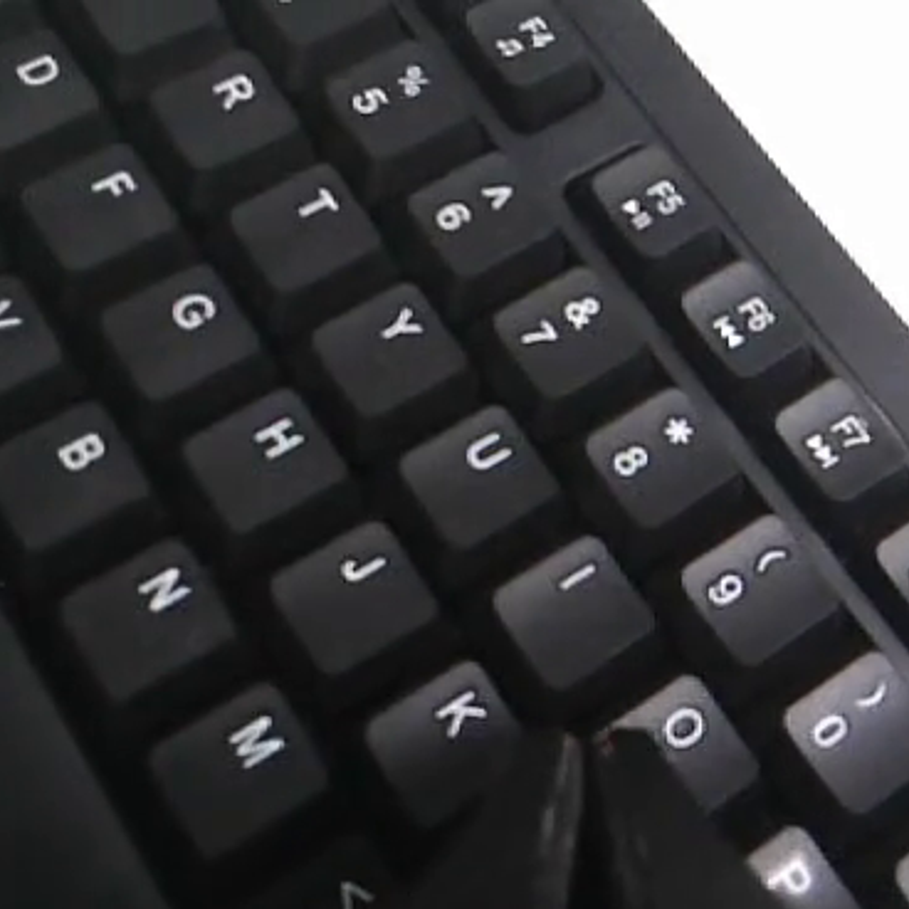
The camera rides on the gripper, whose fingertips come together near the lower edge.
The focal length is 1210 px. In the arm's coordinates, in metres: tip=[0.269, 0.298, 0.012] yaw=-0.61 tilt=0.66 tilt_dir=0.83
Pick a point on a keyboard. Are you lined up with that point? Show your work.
Keyboard: pixel (272, 445)
Where the gripper would land if it went straight down: (575, 883)
Gap right in the picture ≈ -0.034 m
Gap up in the picture ≈ 0.047 m
Picture right, in the arm's axes = (cos(yaw), sin(yaw)) = (cos(-0.61), sin(-0.61)) = (0.820, -0.573)
Picture up, in the arm's axes = (-sin(yaw), cos(yaw)) = (0.573, 0.820)
Move = gap right · picture right + gap up · picture up = -0.034 · (0.820, -0.573) + 0.047 · (0.573, 0.820) = (-0.001, 0.058) m
Target = tip + move = (0.269, 0.298) + (-0.001, 0.058) = (0.268, 0.356) m
Distance to move = √((-0.001)² + 0.058²) = 0.058 m
Lined up (within 0.02 m)? 0.058 ≥ 0.02, so no
